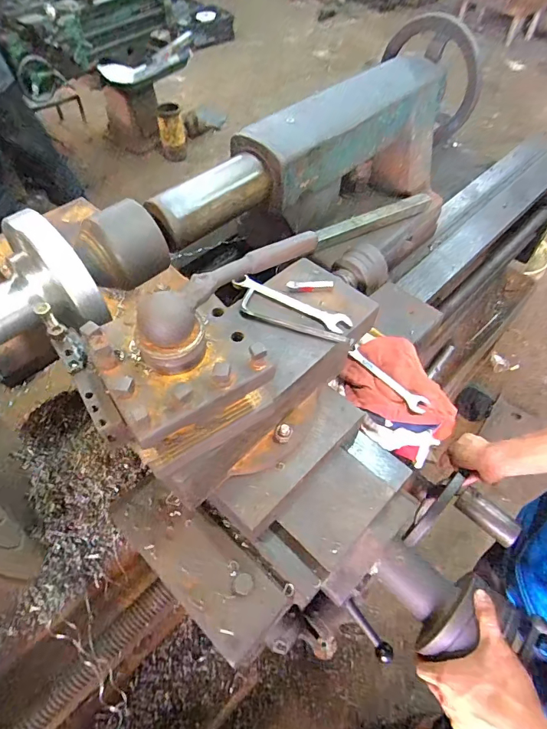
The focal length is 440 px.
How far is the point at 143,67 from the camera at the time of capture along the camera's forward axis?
2.283 meters

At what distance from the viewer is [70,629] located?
1.970 ft

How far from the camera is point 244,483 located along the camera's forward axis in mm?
513

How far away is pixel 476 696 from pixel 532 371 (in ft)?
5.402

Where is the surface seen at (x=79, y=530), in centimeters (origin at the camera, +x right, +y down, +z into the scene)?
(-28.9, 24.7, 65.3)

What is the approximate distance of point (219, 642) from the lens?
47.5 centimetres

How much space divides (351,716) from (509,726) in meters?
0.924

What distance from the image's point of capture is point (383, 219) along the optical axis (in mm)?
804

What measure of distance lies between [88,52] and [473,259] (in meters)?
2.088

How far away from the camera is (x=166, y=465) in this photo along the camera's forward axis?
416 mm

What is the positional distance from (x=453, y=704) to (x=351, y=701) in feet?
2.909

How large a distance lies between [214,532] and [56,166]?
2104 mm

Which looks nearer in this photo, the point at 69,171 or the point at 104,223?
the point at 104,223

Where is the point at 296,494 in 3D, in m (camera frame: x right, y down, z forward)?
(0.029, 0.158, 0.535)

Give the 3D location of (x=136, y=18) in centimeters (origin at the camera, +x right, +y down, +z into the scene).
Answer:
(-70.5, -178.3, 226.2)

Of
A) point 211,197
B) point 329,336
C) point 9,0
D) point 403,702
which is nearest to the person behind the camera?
point 329,336

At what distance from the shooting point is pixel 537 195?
3.550 ft

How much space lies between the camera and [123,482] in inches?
25.72

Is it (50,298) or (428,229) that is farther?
(428,229)

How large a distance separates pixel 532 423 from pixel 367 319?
1.366 meters

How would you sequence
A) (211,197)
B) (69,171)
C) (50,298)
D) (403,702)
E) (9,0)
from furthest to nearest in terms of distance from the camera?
(69,171), (9,0), (403,702), (211,197), (50,298)

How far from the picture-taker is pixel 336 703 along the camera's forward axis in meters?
1.121
